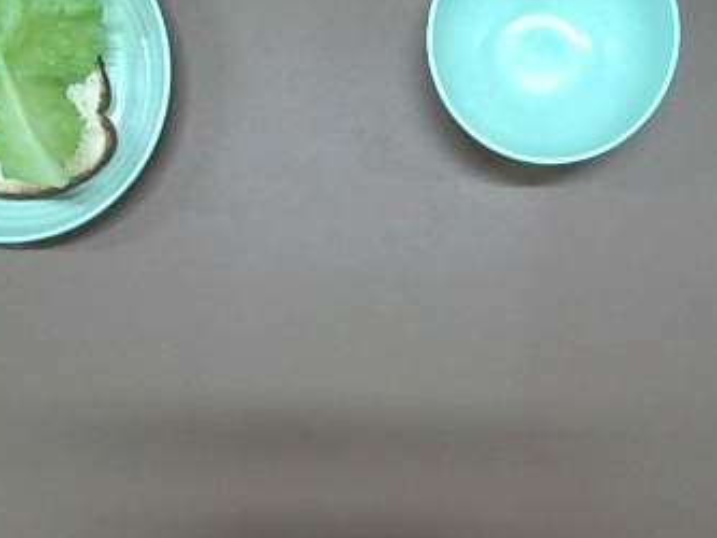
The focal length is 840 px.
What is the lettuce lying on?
a slice of bread
Give the depth of the spot at pixel 677,336 relative to the camera. [m] Round it.
Around 0.51 meters.
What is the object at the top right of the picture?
a turquoise bowl
Estimate how far from the lens the green bowl seen at 552,37 is. [m] Round it.
Around 0.50 meters.
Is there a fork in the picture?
no
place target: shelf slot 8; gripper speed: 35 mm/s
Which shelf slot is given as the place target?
slot 8
Camera distance of the spot at pixel 110,470, in m? Round it.
Around 0.52 meters.
